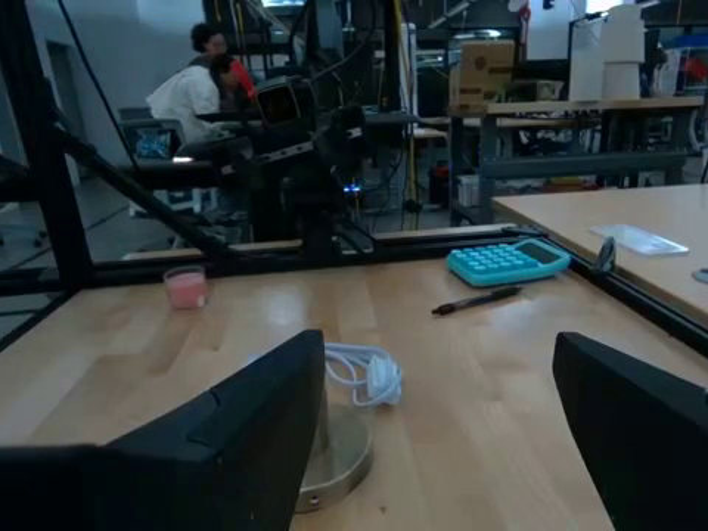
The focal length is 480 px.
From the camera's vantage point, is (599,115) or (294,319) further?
(599,115)

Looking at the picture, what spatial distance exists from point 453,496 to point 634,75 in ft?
8.388

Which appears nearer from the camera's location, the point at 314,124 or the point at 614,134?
the point at 314,124

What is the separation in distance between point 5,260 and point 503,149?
141.08 inches

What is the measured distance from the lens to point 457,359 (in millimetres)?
469

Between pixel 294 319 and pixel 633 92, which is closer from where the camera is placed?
pixel 294 319

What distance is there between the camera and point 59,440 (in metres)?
0.401

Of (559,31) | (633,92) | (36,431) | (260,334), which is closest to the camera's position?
(36,431)

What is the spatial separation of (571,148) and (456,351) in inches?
116.25

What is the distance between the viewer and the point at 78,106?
483.3 cm

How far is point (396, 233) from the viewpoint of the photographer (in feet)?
2.952

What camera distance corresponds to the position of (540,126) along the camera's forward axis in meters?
2.857

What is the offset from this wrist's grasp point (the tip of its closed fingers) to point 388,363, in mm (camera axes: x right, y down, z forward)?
(13, 71, 333)

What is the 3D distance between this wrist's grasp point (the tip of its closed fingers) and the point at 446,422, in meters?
0.292

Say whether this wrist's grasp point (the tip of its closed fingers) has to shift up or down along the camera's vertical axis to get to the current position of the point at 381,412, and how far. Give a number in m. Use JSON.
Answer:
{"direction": "down", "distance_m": 0.103}

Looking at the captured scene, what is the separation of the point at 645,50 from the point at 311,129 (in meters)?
2.544

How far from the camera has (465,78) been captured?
2.452 m

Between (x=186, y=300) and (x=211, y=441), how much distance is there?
2.013ft

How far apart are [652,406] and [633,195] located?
49.28 inches

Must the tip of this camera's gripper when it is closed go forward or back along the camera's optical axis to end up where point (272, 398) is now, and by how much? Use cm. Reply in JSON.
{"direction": "back", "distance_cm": 3.2}

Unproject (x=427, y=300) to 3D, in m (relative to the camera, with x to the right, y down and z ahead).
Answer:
(0.095, 0.045, 0.612)

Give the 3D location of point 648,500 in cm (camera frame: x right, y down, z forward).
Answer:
(4.5, 3.6, 6.9)

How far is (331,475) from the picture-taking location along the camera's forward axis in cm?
31.6

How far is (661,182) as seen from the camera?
8.509 ft

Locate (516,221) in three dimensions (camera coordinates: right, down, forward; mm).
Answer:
(361, -96, 1036)

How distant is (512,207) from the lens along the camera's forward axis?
1080 millimetres

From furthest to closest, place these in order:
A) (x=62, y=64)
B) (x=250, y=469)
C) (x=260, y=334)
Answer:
(x=62, y=64) → (x=260, y=334) → (x=250, y=469)
